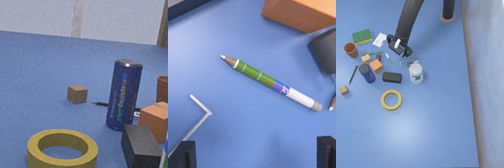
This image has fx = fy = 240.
Q: Estimate depth: the hex key at pixel (194, 127). Measure in cm.
A: ~19.7cm
Q: distance from camera to pixel (196, 16)? Measure in cm.
A: ~19.9cm
Q: What's the depth of the plug at pixel (334, 54) in this frame? Measure in cm.
A: ~21.1cm
Q: I want to know how far the pen at pixel (273, 83) is from the camera. Measure in cm.
A: ~21.2cm
Q: Based on this photo, what's the distance between the hex key at pixel (194, 127) and the plug at pixel (334, 54)? Measure in cm.
A: ~13.5cm
Q: Compute the depth of pixel (296, 161) in camera coordinates. Measure in cm.
A: ~23.0cm
Q: what is distance of pixel (300, 69) to the camera
Measure in cm.
A: ~22.9cm
Q: How far is pixel (296, 161) to the pen at pixel (273, 83)? Measure in cm.
A: ~7.9cm
